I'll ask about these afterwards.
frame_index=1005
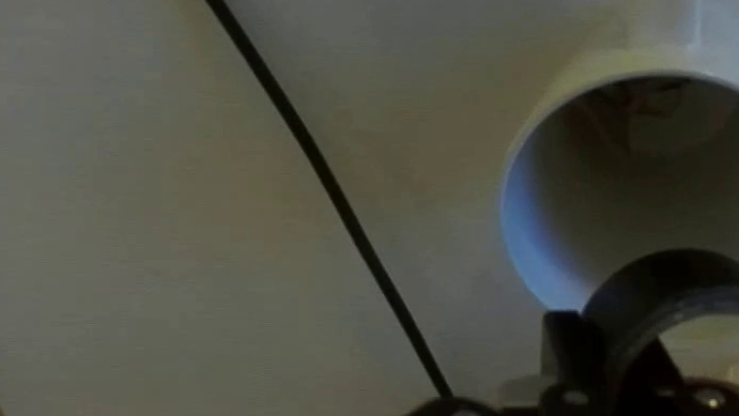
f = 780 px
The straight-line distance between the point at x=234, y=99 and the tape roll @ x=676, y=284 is 9.7 inches.
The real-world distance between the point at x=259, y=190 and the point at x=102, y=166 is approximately 3.3 inches.
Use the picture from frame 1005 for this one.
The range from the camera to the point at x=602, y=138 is 11.1 inches.
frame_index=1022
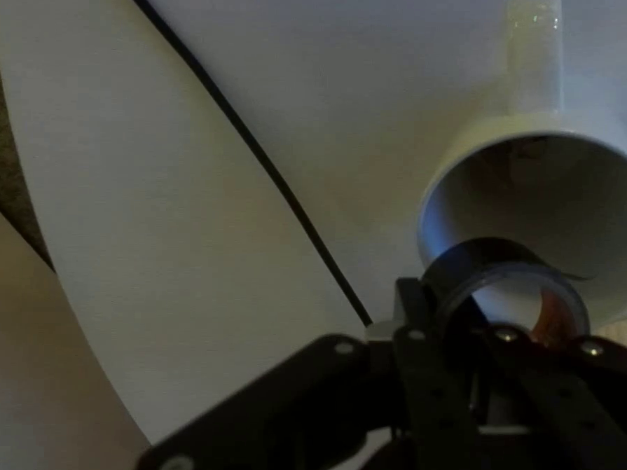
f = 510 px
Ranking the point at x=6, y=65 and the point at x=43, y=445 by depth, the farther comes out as the point at x=43, y=445.
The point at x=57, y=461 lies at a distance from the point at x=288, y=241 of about 53.0 inches.
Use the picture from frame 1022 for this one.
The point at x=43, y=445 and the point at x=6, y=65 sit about 51.5 inches from each other.
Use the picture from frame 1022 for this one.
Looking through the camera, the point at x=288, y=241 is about 14.1 inches away.
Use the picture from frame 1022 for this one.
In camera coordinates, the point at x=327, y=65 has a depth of 11.0 inches.
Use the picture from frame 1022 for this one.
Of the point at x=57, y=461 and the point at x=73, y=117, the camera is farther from the point at x=57, y=461.
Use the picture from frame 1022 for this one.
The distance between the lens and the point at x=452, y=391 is 3.8 inches.
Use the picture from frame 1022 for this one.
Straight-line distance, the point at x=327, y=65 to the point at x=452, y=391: 8.7 inches.
